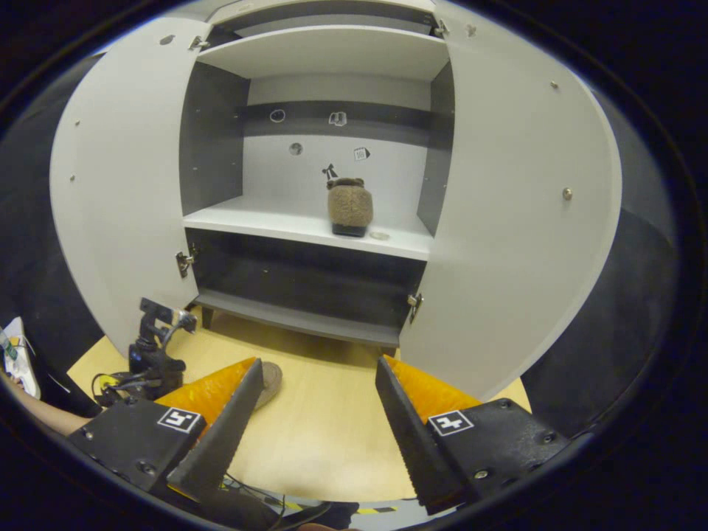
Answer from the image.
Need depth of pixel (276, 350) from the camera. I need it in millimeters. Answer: 464
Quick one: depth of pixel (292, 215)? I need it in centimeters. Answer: 45.0
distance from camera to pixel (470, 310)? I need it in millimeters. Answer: 207
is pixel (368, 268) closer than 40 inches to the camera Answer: yes
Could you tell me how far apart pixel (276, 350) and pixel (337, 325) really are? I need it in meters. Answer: 0.164
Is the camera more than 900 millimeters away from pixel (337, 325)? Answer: no
